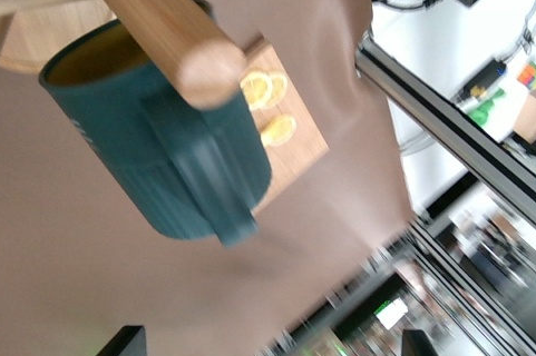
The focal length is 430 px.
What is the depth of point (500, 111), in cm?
150.7
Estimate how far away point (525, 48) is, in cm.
119.8
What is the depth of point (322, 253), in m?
1.354
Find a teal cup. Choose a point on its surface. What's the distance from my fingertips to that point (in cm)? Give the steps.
Where the fingertips would meet: at (275, 352), depth ~ 16.4 cm
Teal cup: at (193, 168), depth ~ 15.6 cm
Ahead = object depth - fingertip depth = 15.6 - 16.4 = -0.8 cm
Right of the fingertips ~ -2.9 cm
Down from the fingertips ~ -7.0 cm
Distance = sqrt(ahead**2 + right**2 + down**2) = sqrt((-0.8)**2 + (-2.9)**2 + (-7.0)**2) = 7.6 cm
